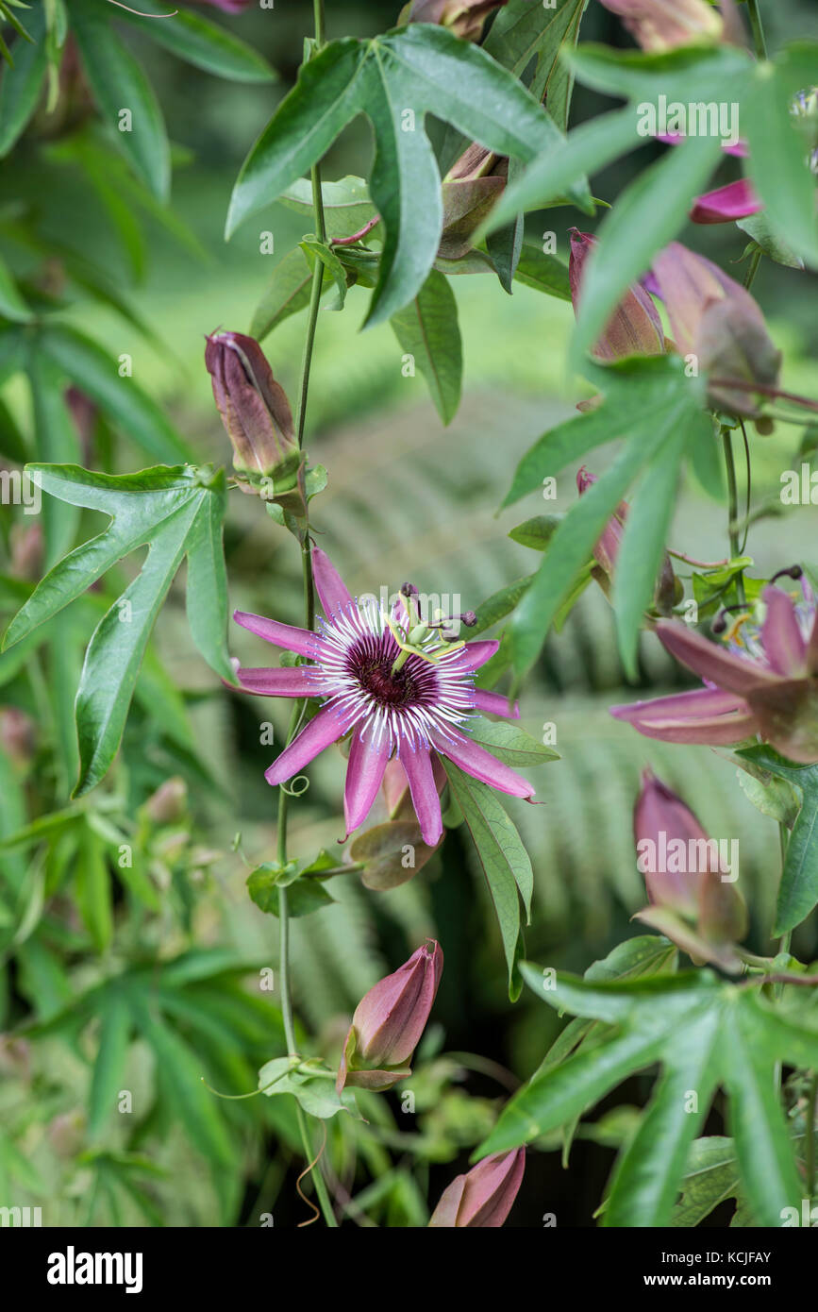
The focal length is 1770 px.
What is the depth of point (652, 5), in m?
0.439
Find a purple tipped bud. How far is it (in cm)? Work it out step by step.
Location: (391, 1022)
Edge pixels: (340, 1090), (435, 944)
Apparent span = √((435 - 340)² + (1090 - 944)²) = 174 px
Real span ≈ 5.2 cm
Depth = focal length × real span / apparent span = 1770 × 5.2 / 174 = 52.9 cm
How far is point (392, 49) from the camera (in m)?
0.477
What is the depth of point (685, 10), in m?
0.437
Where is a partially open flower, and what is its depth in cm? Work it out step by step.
Location: (686, 878)
Edge pixels: (643, 773), (726, 967)
Apparent span = √((726 - 643)² + (967 - 773)²) = 211 px
Real span ≈ 5.6 cm
Depth = focal length × real span / apparent span = 1770 × 5.6 / 211 = 47.0 cm
